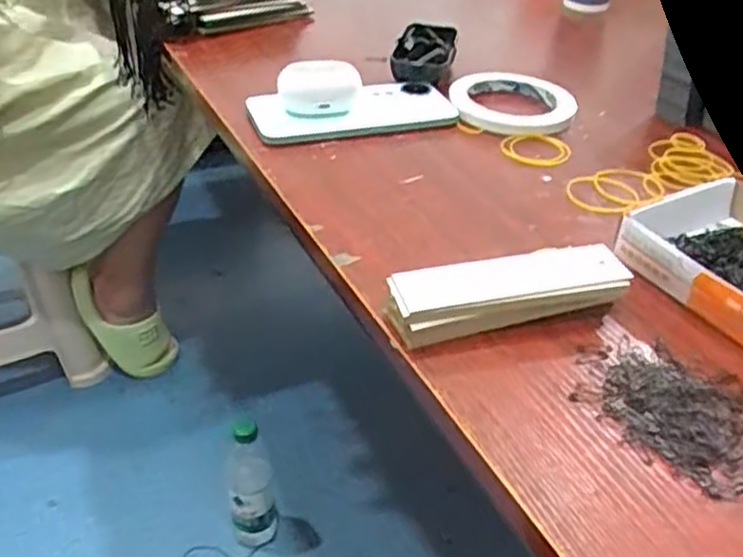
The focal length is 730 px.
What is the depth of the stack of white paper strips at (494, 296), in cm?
38.8
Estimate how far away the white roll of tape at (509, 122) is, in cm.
60.4
